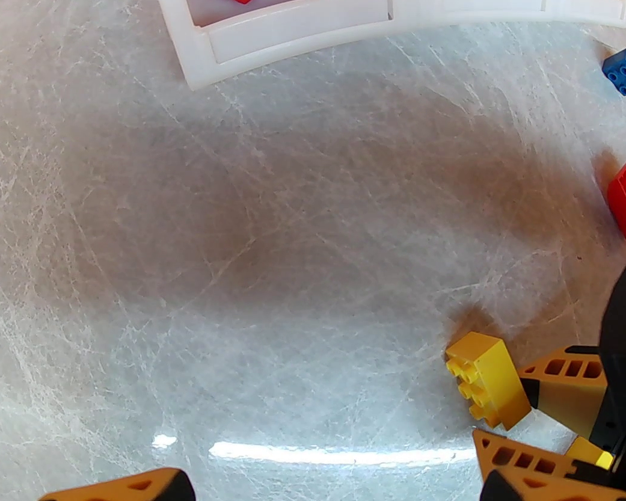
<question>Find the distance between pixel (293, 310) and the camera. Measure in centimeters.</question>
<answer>19.5 cm</answer>
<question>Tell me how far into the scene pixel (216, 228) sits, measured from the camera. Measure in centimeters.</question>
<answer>19.2 cm</answer>
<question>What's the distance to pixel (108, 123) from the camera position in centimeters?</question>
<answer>18.8 cm</answer>
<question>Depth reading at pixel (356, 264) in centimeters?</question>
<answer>20.0 cm</answer>
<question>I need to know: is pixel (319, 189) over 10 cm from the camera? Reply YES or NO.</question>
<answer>YES</answer>
